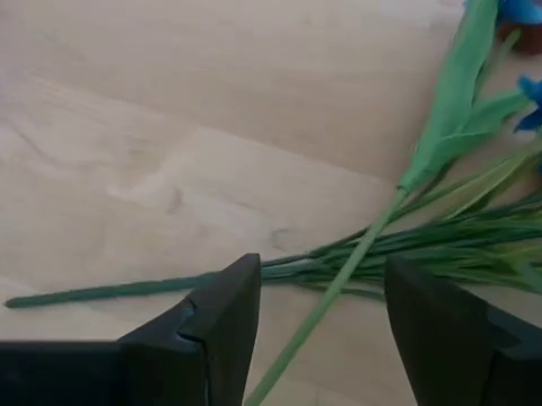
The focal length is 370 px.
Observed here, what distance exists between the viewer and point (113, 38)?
0.668ft

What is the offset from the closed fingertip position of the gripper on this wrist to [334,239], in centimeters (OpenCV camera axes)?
(1.2, -0.3, 5.2)

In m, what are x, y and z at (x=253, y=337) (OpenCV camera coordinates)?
(-0.004, 0.034, 0.092)

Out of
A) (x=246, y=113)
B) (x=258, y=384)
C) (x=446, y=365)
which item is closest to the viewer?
(x=446, y=365)

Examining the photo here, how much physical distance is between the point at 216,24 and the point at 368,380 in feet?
0.637

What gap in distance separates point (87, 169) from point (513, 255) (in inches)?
7.55

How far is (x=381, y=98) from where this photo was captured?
186mm

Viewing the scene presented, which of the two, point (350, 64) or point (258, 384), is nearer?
point (258, 384)

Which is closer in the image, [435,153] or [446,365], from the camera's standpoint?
[446,365]

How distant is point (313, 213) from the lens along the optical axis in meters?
0.165

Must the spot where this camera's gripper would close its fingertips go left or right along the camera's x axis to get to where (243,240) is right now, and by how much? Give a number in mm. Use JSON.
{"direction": "left", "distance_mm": 29}

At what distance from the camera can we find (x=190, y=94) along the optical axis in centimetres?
19.0

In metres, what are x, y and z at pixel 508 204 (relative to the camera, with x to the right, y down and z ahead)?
(0.104, 0.001, 0.153)

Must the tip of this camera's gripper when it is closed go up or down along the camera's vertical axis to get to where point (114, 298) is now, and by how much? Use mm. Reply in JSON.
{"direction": "down", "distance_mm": 20}

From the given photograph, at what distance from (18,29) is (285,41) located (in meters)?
0.146

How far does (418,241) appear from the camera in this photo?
0.498 ft

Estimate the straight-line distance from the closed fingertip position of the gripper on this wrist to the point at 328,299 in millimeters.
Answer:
37

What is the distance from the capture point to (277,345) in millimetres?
147

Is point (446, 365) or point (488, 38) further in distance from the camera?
point (488, 38)

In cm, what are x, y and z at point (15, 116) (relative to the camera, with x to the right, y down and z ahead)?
(-12.7, -4.3, 18.8)

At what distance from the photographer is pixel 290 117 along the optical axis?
0.183 m

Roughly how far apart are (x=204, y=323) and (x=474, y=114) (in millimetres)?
151

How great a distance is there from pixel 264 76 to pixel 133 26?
3.16 inches

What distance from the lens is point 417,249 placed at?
0.151m

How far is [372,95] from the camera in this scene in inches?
7.34

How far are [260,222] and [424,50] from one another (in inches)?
5.19

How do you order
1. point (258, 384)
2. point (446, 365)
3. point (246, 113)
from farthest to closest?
point (246, 113)
point (258, 384)
point (446, 365)
